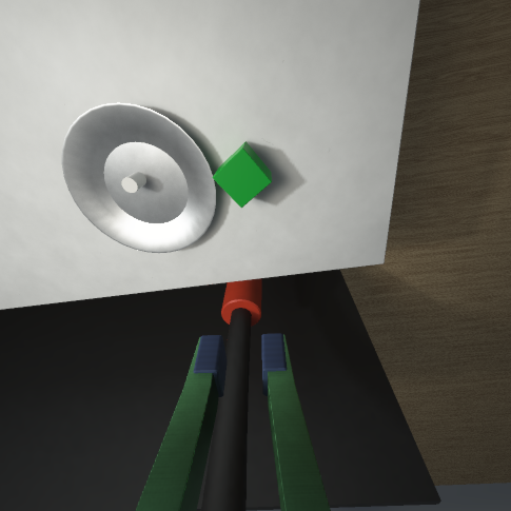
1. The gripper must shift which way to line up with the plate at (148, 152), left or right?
left
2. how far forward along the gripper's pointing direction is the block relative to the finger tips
274 mm
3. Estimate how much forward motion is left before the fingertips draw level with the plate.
335 mm
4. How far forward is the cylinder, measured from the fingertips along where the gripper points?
299 mm
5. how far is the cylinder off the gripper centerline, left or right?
left by 178 mm
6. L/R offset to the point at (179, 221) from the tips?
left by 133 mm
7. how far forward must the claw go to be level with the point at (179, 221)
325 mm
